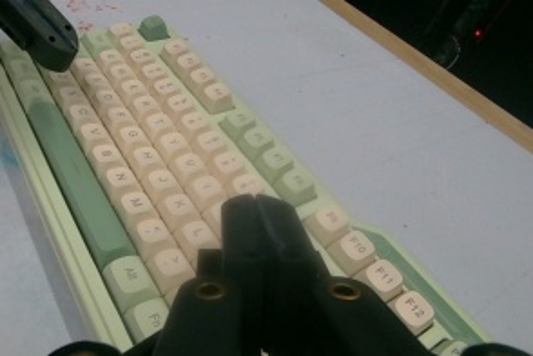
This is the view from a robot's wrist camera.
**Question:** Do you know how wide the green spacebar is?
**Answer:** About 1.7 centimetres across.

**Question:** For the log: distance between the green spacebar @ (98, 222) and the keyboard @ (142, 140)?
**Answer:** About 6.1 centimetres apart.

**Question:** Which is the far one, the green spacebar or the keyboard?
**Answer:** The keyboard is farther.

